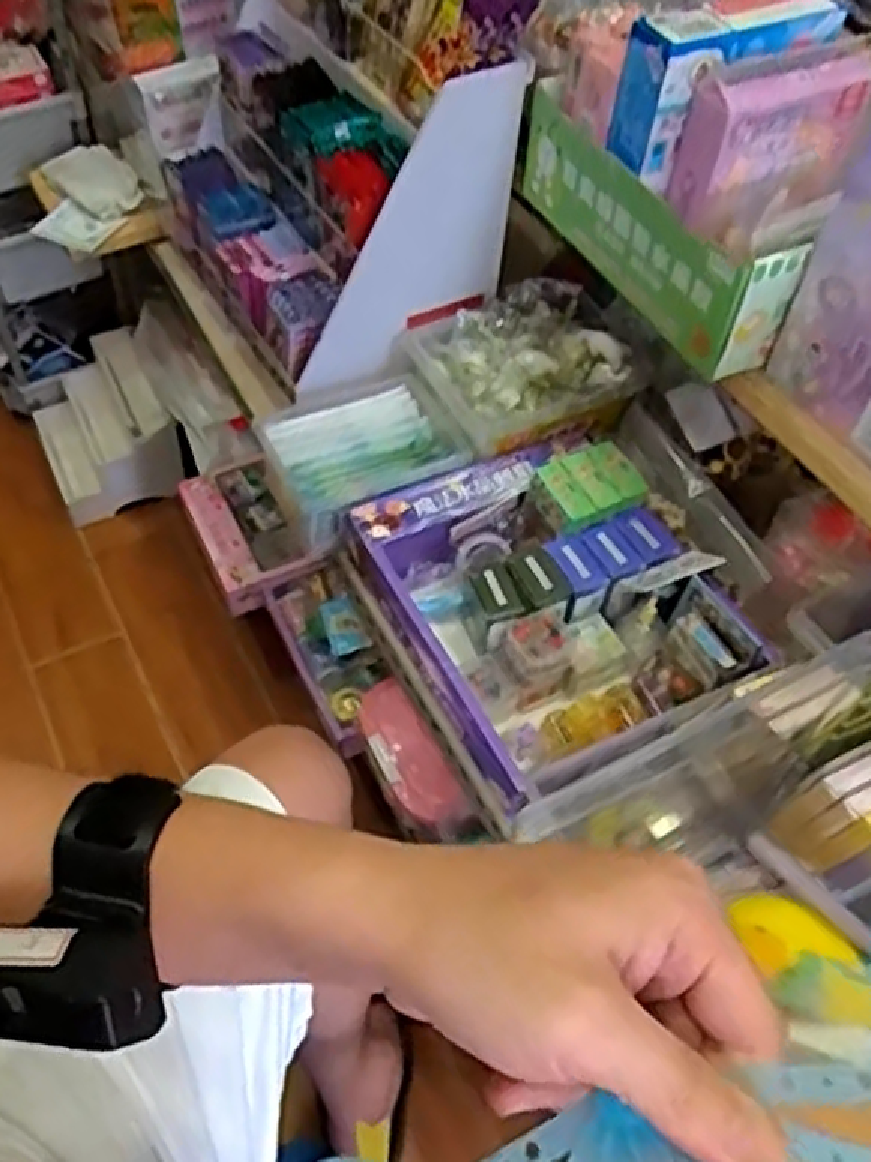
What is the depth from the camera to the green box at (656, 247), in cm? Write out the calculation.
Opposite edges: (525, 152), (784, 319)
True span parallel to the image plane: about 24.5 cm
Apparent span = sqrt((784 - 525)^2 + (319 - 152)^2) = 308 px
Focal length: about 980 px
Depth = focal length * true span / apparent span = 980 * 24.5 / 308 = 78.0 cm
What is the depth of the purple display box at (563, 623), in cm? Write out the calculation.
Opposite edges: (472, 464), (640, 747)
True span parallel to the image plane: about 28.2 cm
Apparent span = sqrt((640 - 472)^2 + (747 - 464)^2) = 329 px
Depth = focal length * true span / apparent span = 980 * 28.2 / 329 = 84.0 cm
